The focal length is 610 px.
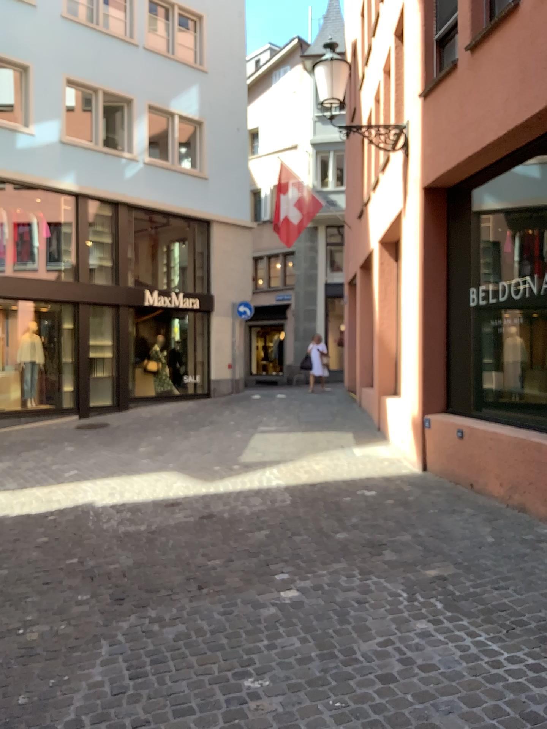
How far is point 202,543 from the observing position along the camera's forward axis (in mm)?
4762

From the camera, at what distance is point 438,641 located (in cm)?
298

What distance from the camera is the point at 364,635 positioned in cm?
307

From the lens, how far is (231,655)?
2.96m

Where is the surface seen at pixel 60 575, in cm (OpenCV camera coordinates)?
(-150, 149, 428)

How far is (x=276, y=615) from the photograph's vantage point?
3377mm

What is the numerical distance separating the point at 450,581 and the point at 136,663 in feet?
6.21

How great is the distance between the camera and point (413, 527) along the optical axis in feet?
15.8

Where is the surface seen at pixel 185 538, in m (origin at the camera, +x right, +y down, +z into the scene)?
(-0.72, 1.42, 4.93)

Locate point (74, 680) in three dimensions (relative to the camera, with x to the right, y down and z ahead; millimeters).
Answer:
(-935, 1485, 2852)

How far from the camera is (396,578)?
12.5ft

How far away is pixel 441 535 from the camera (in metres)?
4.57

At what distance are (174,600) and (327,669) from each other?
49.6 inches

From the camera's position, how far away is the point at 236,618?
11.1 ft
